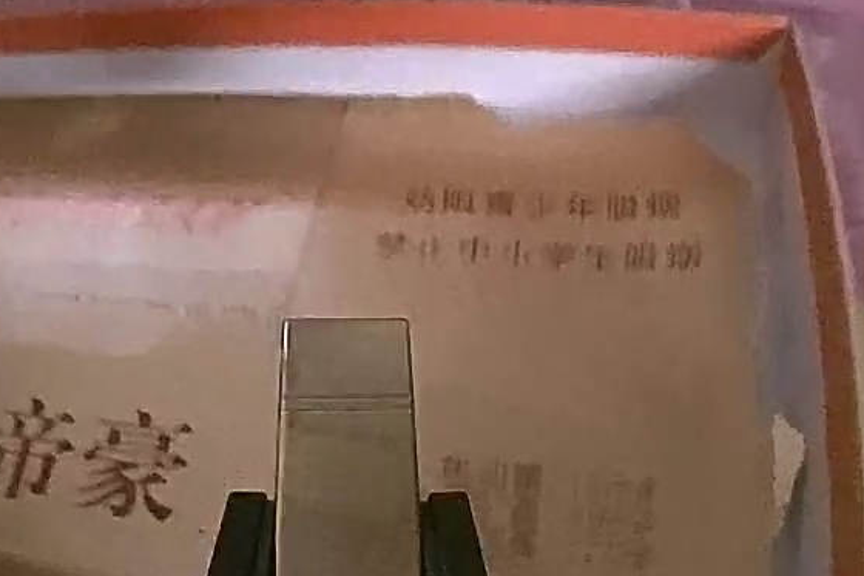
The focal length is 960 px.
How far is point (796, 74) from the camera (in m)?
0.195
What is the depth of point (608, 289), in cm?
20.1
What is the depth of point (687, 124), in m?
0.222
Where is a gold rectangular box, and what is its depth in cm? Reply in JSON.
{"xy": [346, 499], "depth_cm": 11.2}
